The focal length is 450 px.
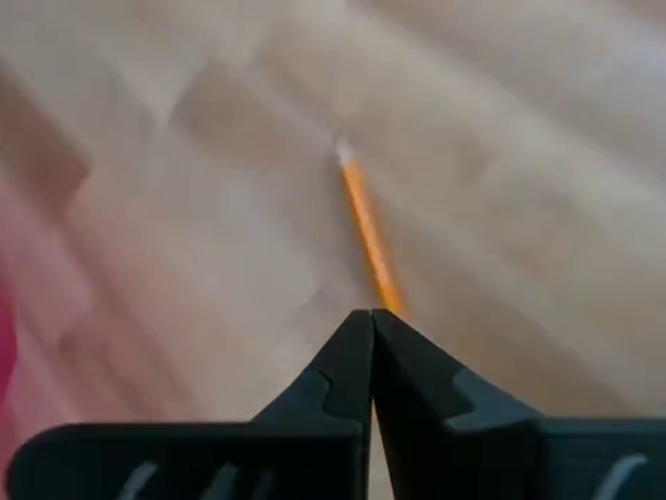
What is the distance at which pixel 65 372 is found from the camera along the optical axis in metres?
0.210

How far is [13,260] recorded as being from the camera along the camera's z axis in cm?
23.5

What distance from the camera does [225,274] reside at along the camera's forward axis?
7.37 inches

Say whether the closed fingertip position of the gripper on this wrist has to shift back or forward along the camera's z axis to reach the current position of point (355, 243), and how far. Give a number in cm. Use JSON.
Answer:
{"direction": "forward", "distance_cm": 6.0}

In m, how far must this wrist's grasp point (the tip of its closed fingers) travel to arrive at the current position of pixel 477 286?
0.058

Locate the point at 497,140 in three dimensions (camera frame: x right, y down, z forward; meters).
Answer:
(0.057, -0.038, 0.157)

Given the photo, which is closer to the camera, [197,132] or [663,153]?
[663,153]

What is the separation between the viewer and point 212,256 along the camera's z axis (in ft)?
0.626

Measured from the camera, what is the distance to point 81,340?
21.0cm

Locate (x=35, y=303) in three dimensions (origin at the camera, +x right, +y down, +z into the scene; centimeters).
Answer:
(-15.0, 2.7, 22.4)

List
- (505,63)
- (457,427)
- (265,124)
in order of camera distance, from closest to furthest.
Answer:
(457,427) < (505,63) < (265,124)

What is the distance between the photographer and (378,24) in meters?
0.180

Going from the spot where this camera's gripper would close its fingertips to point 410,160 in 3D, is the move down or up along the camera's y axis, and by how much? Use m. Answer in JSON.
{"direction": "up", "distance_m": 0.052}

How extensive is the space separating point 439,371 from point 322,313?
0.329 feet

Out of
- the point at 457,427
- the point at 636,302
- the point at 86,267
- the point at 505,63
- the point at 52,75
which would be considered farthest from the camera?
the point at 52,75

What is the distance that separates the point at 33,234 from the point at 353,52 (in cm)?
18.6

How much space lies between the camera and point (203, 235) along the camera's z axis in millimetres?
194

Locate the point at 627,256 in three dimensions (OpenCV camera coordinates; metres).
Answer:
(0.091, 0.002, 0.137)

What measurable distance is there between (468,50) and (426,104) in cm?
2.5

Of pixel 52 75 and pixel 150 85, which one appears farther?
pixel 52 75

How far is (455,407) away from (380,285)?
101mm

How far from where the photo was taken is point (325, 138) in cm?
18.1

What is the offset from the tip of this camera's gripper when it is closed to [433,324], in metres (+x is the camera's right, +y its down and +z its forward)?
(0.024, 0.007, 0.046)

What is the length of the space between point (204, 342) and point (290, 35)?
0.447 ft

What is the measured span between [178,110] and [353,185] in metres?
0.097

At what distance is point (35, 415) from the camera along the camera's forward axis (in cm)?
21.3

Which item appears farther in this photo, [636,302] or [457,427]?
[636,302]
